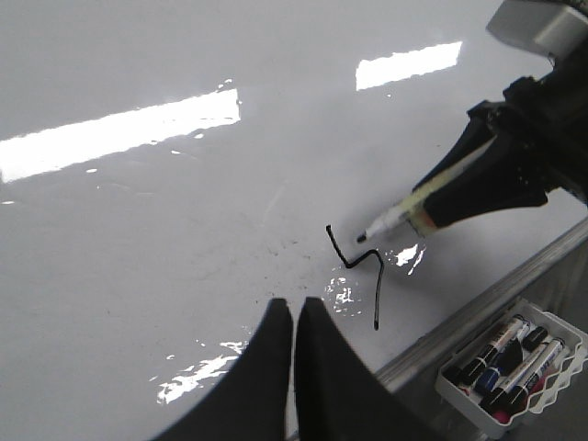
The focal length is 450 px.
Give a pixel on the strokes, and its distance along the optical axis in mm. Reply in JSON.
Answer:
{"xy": [349, 265], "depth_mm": 333}

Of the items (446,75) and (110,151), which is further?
(446,75)

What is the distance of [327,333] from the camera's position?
0.092m

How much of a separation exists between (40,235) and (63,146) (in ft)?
0.176

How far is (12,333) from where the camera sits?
0.226m

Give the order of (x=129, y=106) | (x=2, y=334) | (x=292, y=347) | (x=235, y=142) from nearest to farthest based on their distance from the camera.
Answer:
(x=292, y=347), (x=2, y=334), (x=129, y=106), (x=235, y=142)

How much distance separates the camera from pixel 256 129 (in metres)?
0.332

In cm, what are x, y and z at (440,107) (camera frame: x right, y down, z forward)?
(14.2, -9.1, 44.2)

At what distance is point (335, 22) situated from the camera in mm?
406

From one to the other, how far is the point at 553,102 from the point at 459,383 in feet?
1.205

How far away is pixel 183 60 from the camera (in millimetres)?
319

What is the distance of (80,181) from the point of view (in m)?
0.264

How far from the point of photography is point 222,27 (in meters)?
0.344

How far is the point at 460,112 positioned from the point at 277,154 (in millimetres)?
223

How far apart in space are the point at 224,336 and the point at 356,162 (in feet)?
0.571

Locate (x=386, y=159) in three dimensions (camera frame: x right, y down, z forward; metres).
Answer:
(0.078, -0.036, 0.386)

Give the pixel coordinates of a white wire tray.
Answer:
(510,363)

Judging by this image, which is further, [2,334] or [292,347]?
[2,334]

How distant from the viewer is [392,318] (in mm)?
338
